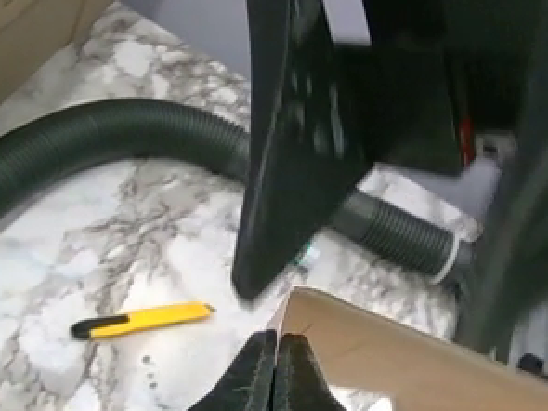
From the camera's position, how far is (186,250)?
1.933ft

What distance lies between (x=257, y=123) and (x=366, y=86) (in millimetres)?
45

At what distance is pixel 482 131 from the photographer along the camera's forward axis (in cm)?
24.5

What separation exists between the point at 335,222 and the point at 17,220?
274 mm

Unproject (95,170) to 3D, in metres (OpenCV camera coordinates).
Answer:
(-0.145, -0.028, 0.607)

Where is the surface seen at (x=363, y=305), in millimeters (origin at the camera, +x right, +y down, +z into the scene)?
(79, 89, 635)

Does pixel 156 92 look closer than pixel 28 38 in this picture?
No

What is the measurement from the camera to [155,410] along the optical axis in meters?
0.482

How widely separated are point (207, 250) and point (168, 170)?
8.9cm

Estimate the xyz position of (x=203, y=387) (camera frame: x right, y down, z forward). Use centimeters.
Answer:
(-5.0, 12.8, 50.9)

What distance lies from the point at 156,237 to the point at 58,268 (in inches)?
3.45

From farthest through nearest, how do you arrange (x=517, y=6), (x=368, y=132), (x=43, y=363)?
(x=43, y=363)
(x=368, y=132)
(x=517, y=6)

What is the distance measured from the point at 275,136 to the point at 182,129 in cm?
41.1

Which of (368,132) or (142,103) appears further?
(142,103)

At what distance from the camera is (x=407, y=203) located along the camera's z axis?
0.769m

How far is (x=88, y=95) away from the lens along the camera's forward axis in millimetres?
664

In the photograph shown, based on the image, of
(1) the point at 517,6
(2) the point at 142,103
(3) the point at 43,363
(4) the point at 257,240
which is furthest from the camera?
(2) the point at 142,103

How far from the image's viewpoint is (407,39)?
0.782 ft

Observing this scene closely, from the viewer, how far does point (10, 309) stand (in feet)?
1.597

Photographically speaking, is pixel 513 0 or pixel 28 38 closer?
pixel 513 0

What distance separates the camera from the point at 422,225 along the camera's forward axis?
0.669 metres

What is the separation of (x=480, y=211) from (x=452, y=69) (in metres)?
0.632

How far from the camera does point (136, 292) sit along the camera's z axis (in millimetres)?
540
